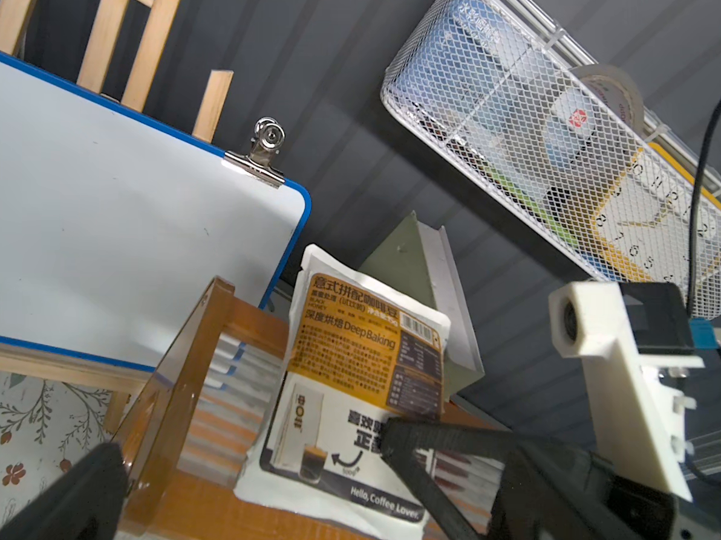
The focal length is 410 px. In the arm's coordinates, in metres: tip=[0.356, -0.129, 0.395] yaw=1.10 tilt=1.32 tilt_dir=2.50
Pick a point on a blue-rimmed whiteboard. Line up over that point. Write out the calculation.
Blue-rimmed whiteboard: at (48, 224)
Spot straight below the gripper: (177, 539)
Error right in the picture ≈ -0.106 m
Error up in the picture ≈ 0.189 m
Picture right, in the arm's axes = (cos(yaw), sin(yaw)) = (cos(1.10), sin(1.10)) = (0.454, 0.891)
Picture up, in the arm's axes = (-sin(yaw), cos(yaw)) = (-0.891, 0.454)
Move = error right × picture right + error up × picture up = -0.106 × (0.454, 0.891) + 0.189 × (-0.891, 0.454) = (-0.217, -0.009) m
Goal = tip + move = (0.356, -0.129) + (-0.217, -0.009) = (0.139, -0.138) m
Length of the move = √((-0.217)² + (-0.009)²) = 0.217 m
Already lined up (within 0.02 m)? 0.217 ≥ 0.02, so no
